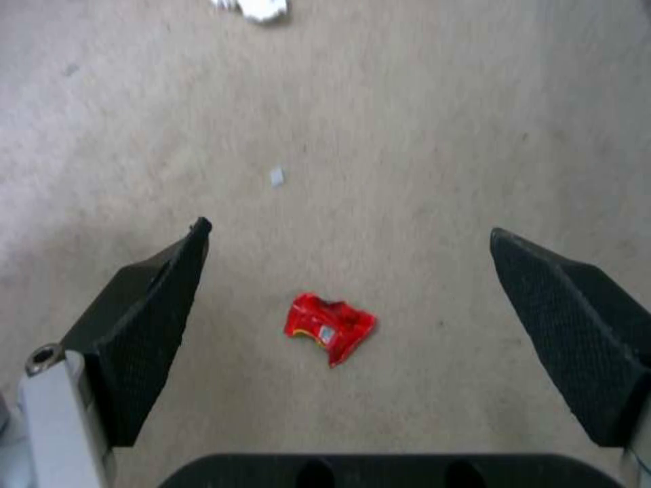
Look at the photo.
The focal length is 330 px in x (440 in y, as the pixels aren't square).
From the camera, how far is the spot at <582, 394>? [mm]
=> 82
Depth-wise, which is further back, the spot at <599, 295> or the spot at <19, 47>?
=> spot at <19, 47>
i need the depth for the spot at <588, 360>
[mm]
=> 79
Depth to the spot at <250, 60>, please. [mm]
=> 511
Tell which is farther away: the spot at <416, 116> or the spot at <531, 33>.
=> spot at <531, 33>
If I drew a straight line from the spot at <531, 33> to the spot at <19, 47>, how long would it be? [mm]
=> 788
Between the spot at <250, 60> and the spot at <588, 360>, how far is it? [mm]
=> 523
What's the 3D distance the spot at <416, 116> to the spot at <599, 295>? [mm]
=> 387
